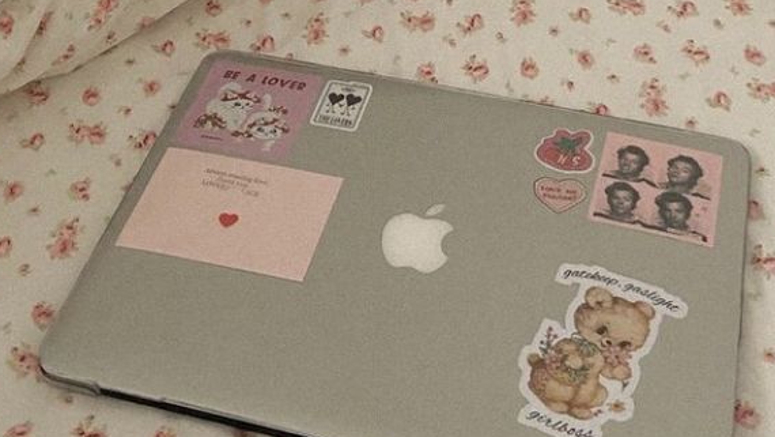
> Estimate the distance from the camera to the pink envelope sticker at <233, 213>. Give it in m. Roughly is fine.
0.80 m
> Could you tell me how far apart the laptop at <433, 286> and the pink envelope sticker at <233, 213> really are? Give it in m. Roughly is fine.
0.12 m
> i need the depth for the teddy bear sticker at <592, 354>
Give it in m. Roughly is fine.
0.74 m
> The surface at <314, 360> to the teddy bear sticker at <592, 354>, how far? Give it in m. Roughly is fine.
0.13 m
